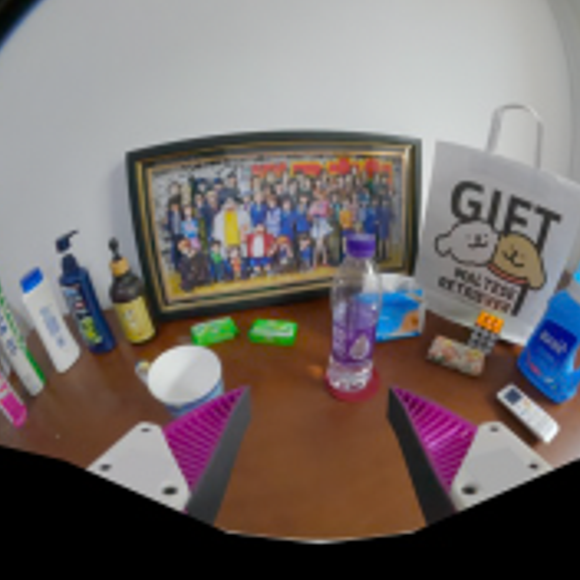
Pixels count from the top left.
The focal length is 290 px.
Q: What depth would a depth sensor at the camera report for the white paper gift bag near (502, 235)?
A: approx. 39.5cm
Q: Can you tell how far the framed group photograph near (275, 219) is from the camera?
A: approx. 54.6cm
Q: Estimate depth: the blue bottle near (561, 337).
A: approx. 29.3cm
